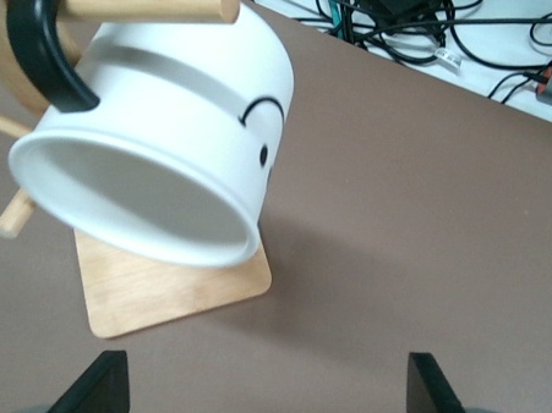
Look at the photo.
Q: One statement says the peg is right of the image centre; another says it is left. Which should be rejected, the first or the second? Format: JSON
A: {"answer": "the first"}
Q: If you index the photo as a matrix with rows counted from the top, does the cup sit in a later row than the peg? Format: JSON
A: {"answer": "yes"}
